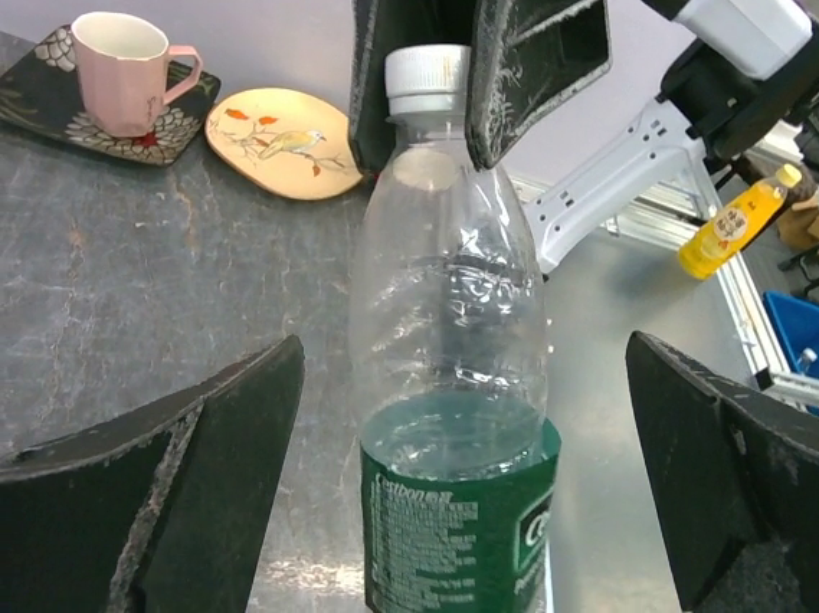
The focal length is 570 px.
If the two vertical halves of the frame changed places, would the part of the dark saucer at (49,91) be found to the right of the centre line? Return JSON.
=> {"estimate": "yes"}
Would you be wrong to say the yellow plate at (281,138) is in neither the centre nor the right of the picture? Return JSON.
=> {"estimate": "no"}
